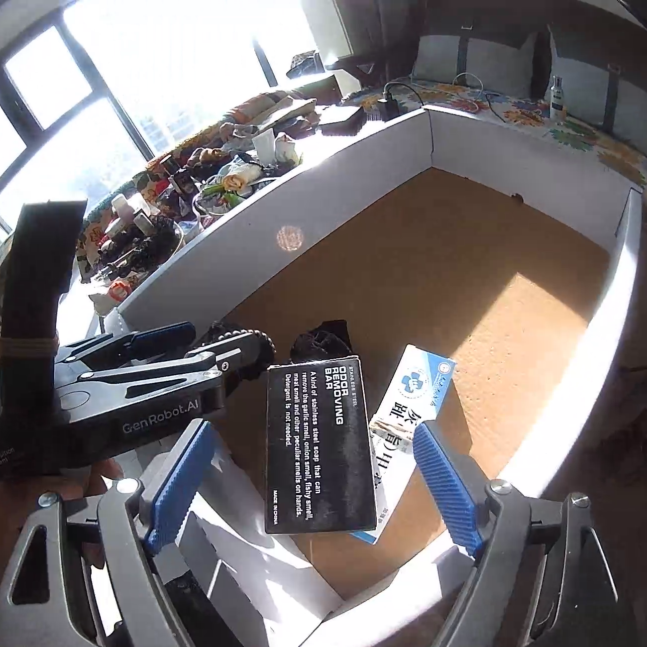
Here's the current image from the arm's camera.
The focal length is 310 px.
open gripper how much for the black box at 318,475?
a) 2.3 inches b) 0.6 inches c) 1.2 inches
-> a
